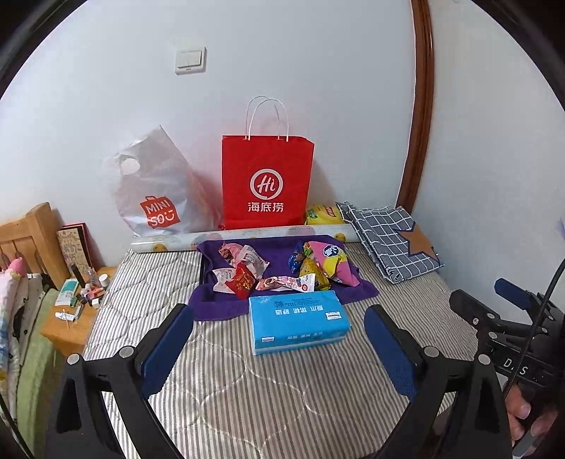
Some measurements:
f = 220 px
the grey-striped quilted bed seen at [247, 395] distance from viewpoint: 10.2 inches
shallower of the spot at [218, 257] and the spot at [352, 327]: The spot at [352, 327]
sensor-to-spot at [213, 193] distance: 25.6 inches
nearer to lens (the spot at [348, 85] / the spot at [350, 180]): The spot at [348, 85]
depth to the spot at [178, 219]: 19.8 inches
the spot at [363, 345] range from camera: 13.4 inches
